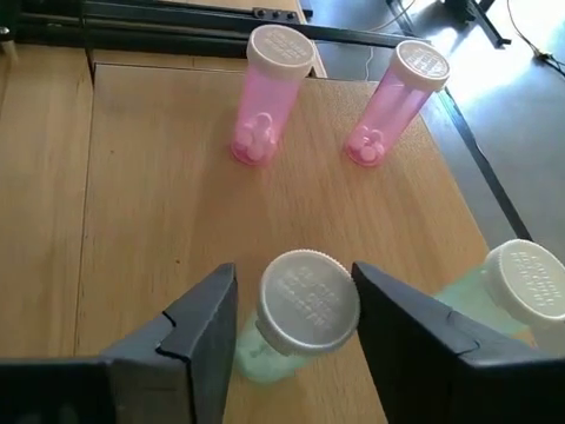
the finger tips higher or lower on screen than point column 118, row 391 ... higher
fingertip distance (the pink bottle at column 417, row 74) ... 10.5 centimetres
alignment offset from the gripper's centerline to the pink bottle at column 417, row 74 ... right: 5.3 centimetres; up: 5.4 centimetres
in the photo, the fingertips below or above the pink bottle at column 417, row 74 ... below
